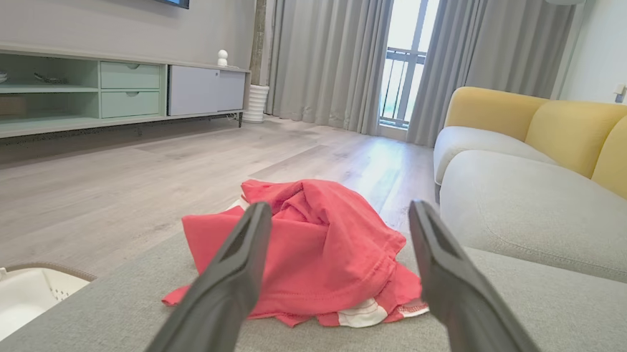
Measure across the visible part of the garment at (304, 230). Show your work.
Real span: about 12.2 cm
Edges: (304, 179), (304, 321)
Span in the image = 321 - 179 = 142 px
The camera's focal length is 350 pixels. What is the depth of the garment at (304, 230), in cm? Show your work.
Depth = focal length * real span / span in the image = 350 * 12.2 / 142 = 30.1 cm
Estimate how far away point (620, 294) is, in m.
0.432
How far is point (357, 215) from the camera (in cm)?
35.7
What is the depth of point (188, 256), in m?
0.389
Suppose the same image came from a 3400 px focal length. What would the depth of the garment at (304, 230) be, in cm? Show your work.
Depth = focal length * real span / span in the image = 3400 * 12.2 / 142 = 292.1 cm
